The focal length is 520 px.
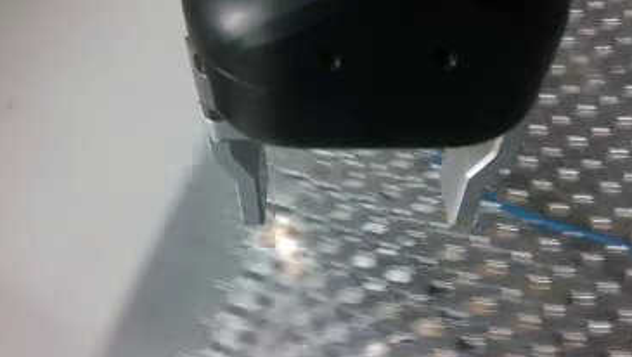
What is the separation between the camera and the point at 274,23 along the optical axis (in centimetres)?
7.8

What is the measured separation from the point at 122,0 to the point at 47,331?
0.743 feet

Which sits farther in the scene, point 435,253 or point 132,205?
point 132,205

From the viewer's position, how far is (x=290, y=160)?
303 mm

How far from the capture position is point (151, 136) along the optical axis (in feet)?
1.07

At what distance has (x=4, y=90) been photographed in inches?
14.28

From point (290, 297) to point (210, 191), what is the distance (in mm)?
79

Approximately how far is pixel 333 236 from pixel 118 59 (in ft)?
0.63

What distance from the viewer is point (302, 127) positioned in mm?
94

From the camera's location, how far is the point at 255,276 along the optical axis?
0.923 ft

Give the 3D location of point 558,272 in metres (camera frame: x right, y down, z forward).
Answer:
(0.118, 0.046, 0.257)

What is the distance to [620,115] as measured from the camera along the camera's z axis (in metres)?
0.28

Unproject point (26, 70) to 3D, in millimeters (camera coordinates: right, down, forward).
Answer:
(-199, -74, 366)

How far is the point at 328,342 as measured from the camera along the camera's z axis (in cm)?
26.3

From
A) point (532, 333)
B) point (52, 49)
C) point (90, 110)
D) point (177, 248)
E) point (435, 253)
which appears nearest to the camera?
point (532, 333)

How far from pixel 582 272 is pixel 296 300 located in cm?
14.1

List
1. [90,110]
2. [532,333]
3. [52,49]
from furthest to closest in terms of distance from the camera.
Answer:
[52,49] → [90,110] → [532,333]

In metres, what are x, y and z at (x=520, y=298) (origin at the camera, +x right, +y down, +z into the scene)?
(0.099, 0.059, 0.255)

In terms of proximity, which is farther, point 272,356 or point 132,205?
point 132,205

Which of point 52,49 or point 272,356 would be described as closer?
point 272,356

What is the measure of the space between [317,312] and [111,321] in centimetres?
11.4

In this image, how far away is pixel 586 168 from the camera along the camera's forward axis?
0.27m

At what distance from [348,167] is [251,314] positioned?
0.314ft
